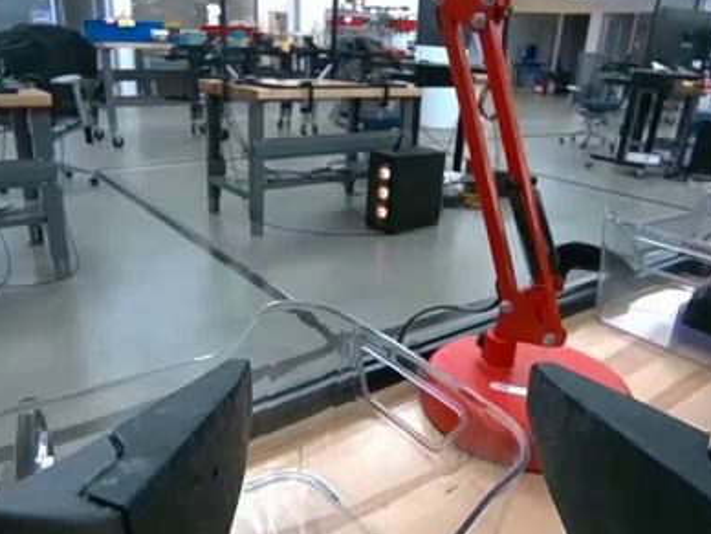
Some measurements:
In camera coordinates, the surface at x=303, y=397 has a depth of 0.404 meters.
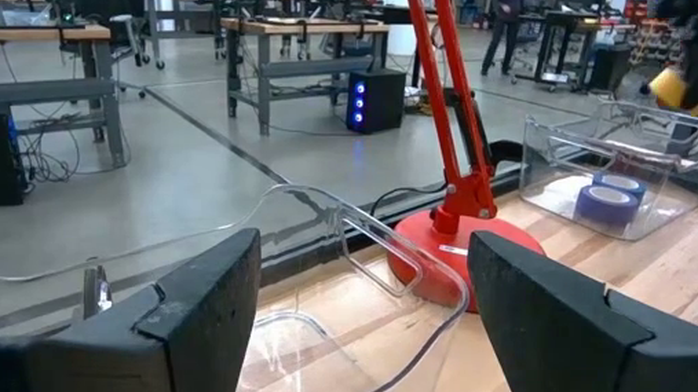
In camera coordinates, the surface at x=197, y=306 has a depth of 0.067 meters.
